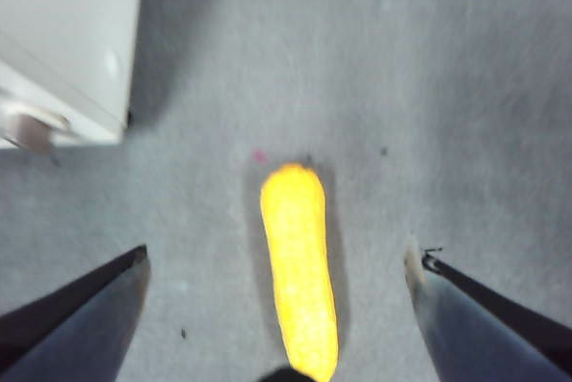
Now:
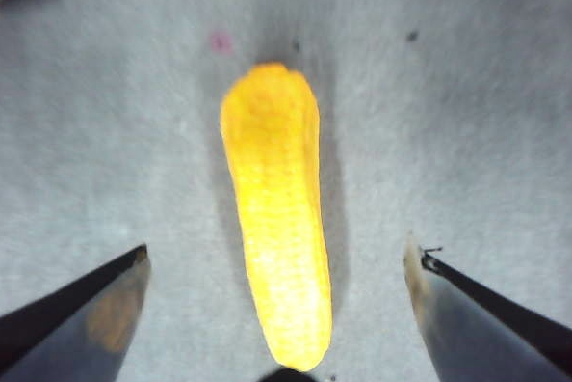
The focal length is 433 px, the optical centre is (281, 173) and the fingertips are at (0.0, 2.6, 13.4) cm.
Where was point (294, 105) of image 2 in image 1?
[308, 186]
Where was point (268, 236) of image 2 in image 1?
[292, 273]
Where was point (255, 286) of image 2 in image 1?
[282, 311]
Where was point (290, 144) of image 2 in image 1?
[307, 209]
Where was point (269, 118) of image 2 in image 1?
[293, 194]
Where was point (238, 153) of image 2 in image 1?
[272, 218]
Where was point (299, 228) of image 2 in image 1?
[313, 268]
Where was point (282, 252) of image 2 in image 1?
[301, 285]
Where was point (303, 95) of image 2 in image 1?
[314, 182]
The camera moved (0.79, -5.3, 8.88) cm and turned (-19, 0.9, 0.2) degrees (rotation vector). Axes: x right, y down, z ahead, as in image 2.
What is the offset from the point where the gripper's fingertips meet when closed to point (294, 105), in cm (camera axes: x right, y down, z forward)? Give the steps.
In image 1: (308, 186)
Lens distortion: small
With the camera's turn undone = (308, 186) rotated by (19, -0.9, -0.2) degrees = (302, 38)
Shift in y = 38 - 105 = -67 px
Pixels from centre = 38 - 173 = -135 px
Depth = (focal length × move down - pixels from centre × move ahead) / shift = (433 × (-5.3) - (-135) × 8.88) / (-67) = (-2294.9 - (-1198.8)) / (-67) = -1096.1 / (-67) = 16.4 cm
Right of the camera = (x - centre x) × depth / focal length = (294 - 281) × 16.4 / 433 = 0.5 cm
Down from the camera = (y - centre y) × depth / focal length = (105 - 173) × 16.4 / 433 = -2.6 cm
Offset = (right, down, depth) - fingertips = (0.5, -2.6, 16.4) - (0.0, 2.6, 13.4) = (0.5, -5.2, 3.0) cm
Between the fingers? no
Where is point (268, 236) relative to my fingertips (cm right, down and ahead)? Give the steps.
In image 1: (292, 273)
Lens distortion: small
With the camera's turn undone = (292, 273) rotated by (19, -0.9, -0.2) degrees = (285, 127)
Shift in y = 127 - 236 = -109 px
Pixels from centre = 127 - 173 = -46 px
Depth = (focal length × move down - pixels from centre × move ahead) / shift = (433 × (-5.3) - (-46) × 8.88) / (-109) = (-2294.9 - (-408.48)) / (-109) = -1886.42 / (-109) = 17.3 cm
Right of the camera = (x - centre x) × depth / focal length = (268 - 281) × 17.3 / 433 = -0.5 cm
Down from the camera = (y - centre y) × depth / focal length = (236 - 173) × 17.3 / 433 = 2.5 cm
Offset = (right, down, depth) - fingertips = (-0.5, 2.5, 17.3) - (0.0, 2.6, 13.4) = (-0.5, -0.1, 3.9) cm
Between the fingers? no
